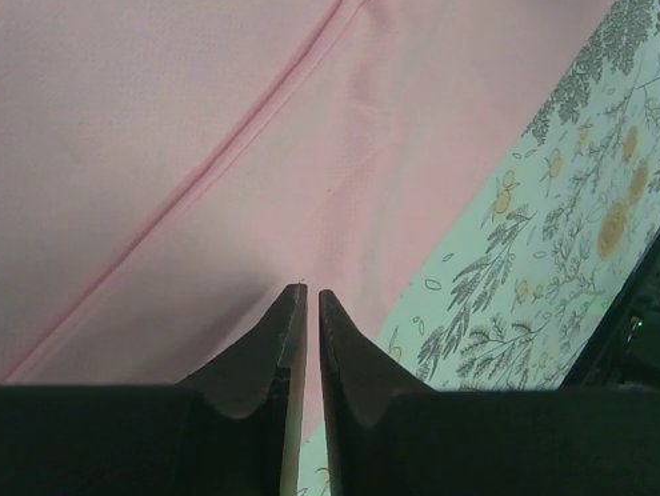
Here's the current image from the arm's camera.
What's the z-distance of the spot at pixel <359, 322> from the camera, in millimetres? That's 198 mm.
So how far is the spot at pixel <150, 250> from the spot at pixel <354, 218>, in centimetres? Around 7.3 cm.
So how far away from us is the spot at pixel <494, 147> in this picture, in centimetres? I'd estimate 22.7 cm.
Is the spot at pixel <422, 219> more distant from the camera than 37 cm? no
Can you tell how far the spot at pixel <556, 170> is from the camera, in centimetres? It's roughly 27.1 cm from the lens.
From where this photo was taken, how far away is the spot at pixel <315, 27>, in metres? Approximately 0.149 m.
